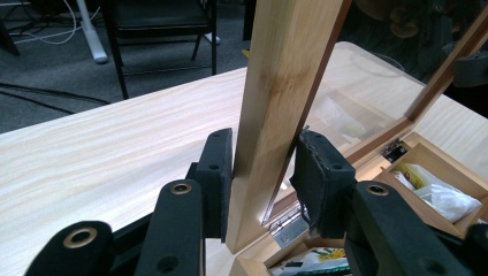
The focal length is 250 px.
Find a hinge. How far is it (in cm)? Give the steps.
Pixel: (289, 227)
Endpoints: (282, 216), (297, 236)
Span in the image = √((297 − 282)² + (236 − 216)²) = 25 px
Actual span ≈ 1.6 cm
Distance from the camera = focal length × actual span ÷ span in the image = 250 × 1.6 ÷ 25 = 16.0 cm
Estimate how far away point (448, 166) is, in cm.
23.4
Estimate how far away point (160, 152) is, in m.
0.287
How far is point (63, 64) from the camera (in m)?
1.374
